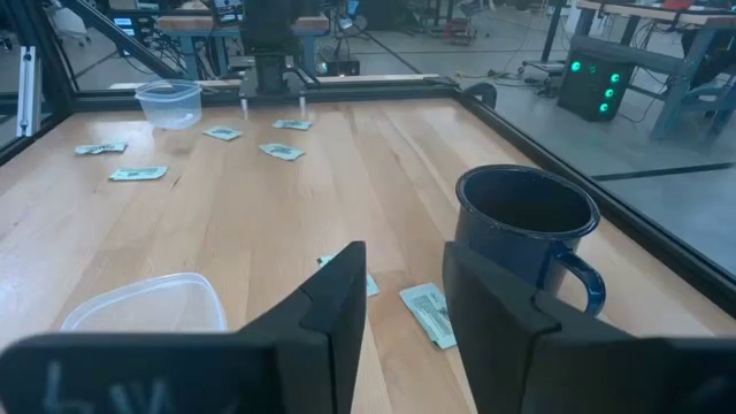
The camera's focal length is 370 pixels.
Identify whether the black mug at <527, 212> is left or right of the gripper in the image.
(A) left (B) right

B

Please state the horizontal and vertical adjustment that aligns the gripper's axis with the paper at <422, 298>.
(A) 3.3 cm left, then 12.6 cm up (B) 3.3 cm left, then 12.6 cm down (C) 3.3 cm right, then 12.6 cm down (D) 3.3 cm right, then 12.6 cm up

C

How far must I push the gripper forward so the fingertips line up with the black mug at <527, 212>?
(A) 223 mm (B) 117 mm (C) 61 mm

A

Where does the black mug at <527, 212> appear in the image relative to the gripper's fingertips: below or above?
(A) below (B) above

B

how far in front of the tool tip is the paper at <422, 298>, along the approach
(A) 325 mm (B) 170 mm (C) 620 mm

B

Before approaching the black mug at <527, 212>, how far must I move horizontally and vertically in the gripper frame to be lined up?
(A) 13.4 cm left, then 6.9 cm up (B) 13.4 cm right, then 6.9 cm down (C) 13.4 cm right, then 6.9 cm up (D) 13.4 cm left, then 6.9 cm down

B

